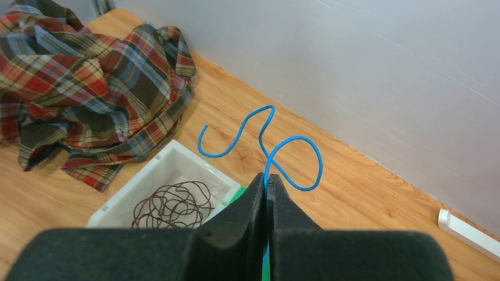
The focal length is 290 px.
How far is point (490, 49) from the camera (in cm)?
34.7
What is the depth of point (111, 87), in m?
0.398
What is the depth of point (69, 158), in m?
0.416
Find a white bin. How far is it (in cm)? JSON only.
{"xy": [175, 166], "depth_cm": 43.6}
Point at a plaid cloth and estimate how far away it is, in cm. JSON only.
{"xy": [97, 93], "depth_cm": 38.2}
